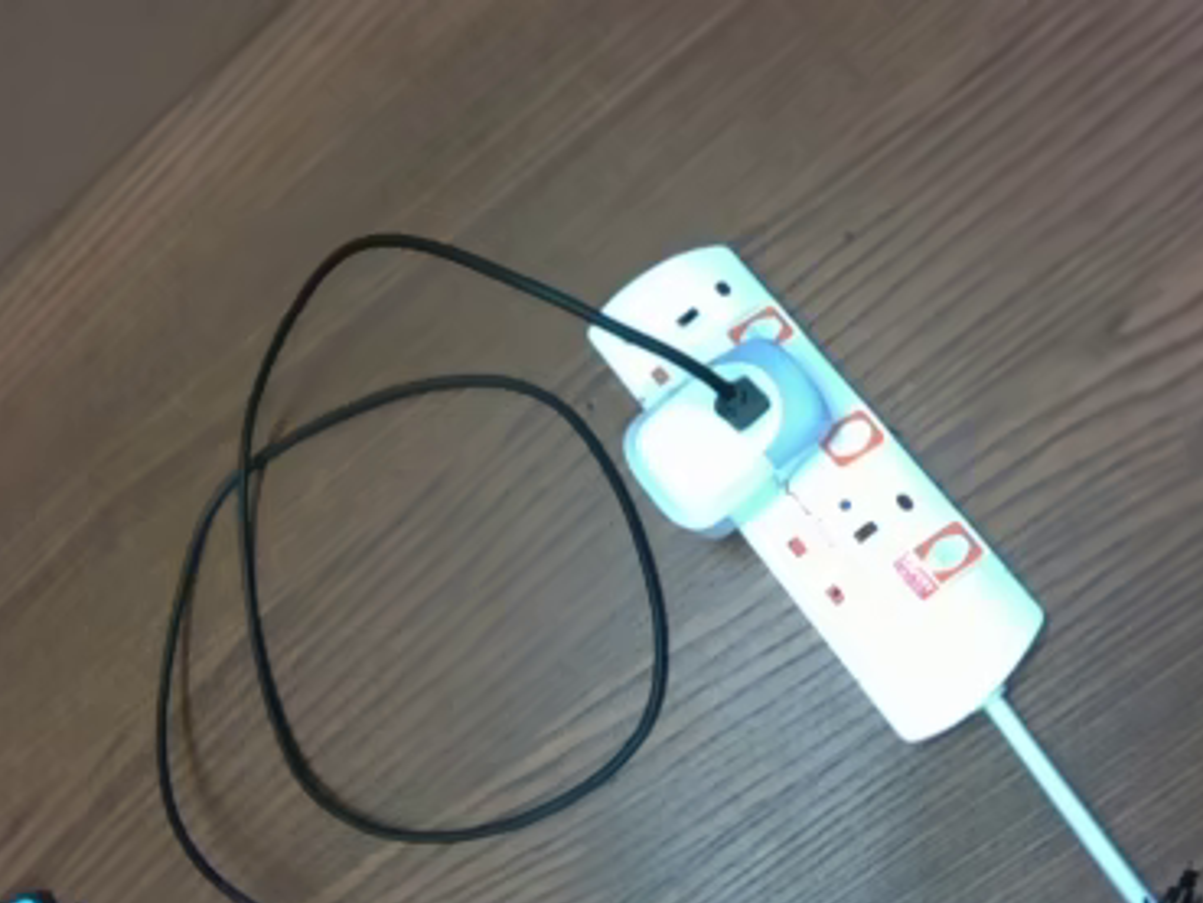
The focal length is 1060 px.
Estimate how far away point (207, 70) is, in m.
0.531
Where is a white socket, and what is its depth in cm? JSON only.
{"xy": [872, 555], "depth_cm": 37.6}
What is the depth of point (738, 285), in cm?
41.0
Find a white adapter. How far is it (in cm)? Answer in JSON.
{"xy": [699, 464], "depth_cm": 37.2}
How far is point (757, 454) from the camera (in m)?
0.364
